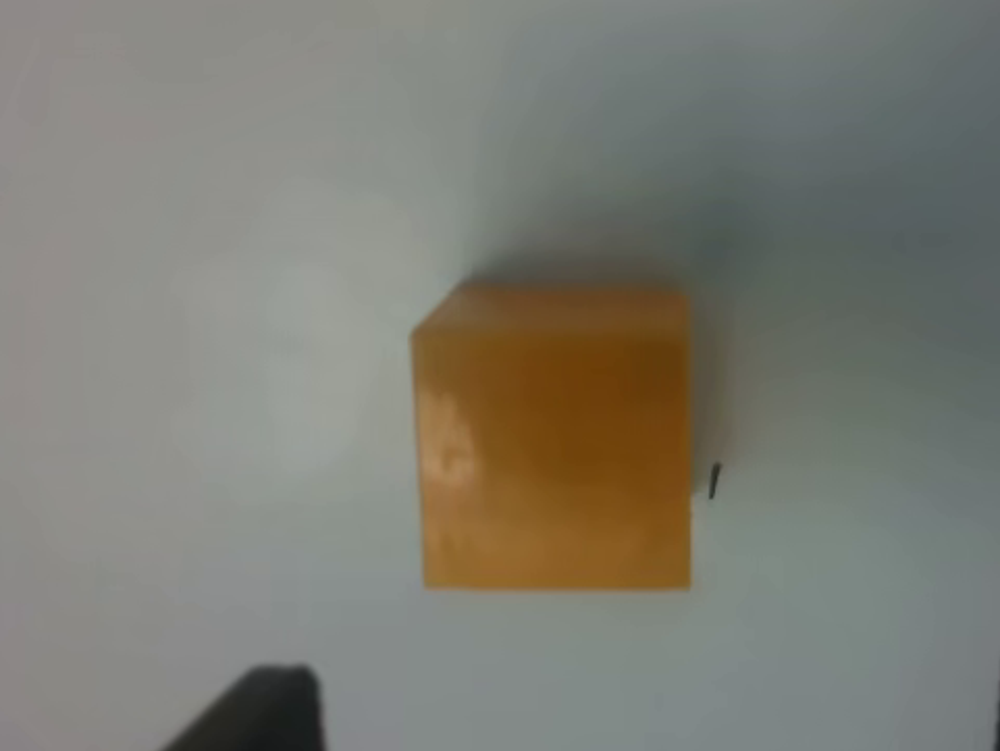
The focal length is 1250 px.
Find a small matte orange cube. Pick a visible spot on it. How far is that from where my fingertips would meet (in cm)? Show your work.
Where the fingertips would meet: pixel (647, 725), depth ≈ 12.0 cm
Small matte orange cube: pixel (556, 439), depth ≈ 17.1 cm
Forward = object depth - fingertip depth = 17.1 - 12.0 = 5.1 cm
Right of the fingertips ≈ -1.0 cm
Down from the fingertips ≈ -2.6 cm
Total distance = sqrt(forward^2 + right^2 + down^2) = sqrt(5.1^2 + (-1.0)^2 + (-2.6)^2) = 5.8 cm
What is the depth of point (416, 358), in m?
0.170
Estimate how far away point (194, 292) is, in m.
0.217
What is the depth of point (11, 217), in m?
0.216
